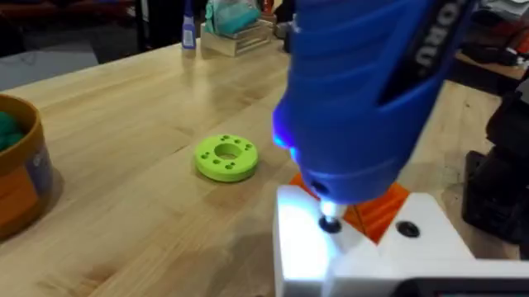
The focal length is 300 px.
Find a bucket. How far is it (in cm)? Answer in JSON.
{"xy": [26, 172], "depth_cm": 28.0}
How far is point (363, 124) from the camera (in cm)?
9.9
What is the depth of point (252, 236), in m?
0.34
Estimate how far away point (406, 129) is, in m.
0.10
